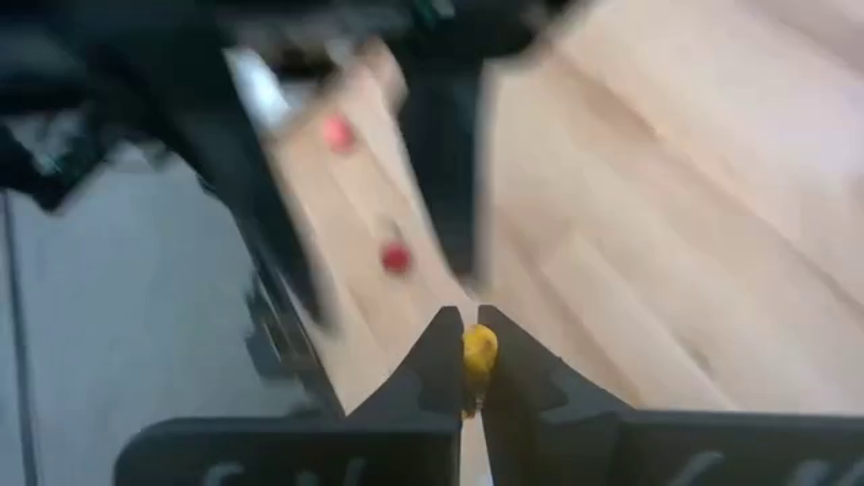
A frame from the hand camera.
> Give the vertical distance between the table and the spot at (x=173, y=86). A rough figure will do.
approx. 29 cm
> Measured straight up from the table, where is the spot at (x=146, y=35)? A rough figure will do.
approx. 30 cm
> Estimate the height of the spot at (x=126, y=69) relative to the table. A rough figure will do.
approx. 29 cm
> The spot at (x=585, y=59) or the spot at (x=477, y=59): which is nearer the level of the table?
the spot at (x=585, y=59)
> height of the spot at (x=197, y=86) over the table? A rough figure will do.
approx. 28 cm
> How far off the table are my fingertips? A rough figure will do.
approx. 23 cm
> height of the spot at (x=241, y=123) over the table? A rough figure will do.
approx. 28 cm
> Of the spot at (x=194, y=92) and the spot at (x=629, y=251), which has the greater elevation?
the spot at (x=194, y=92)
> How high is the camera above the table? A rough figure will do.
approx. 34 cm
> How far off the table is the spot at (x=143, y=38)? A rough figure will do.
approx. 30 cm
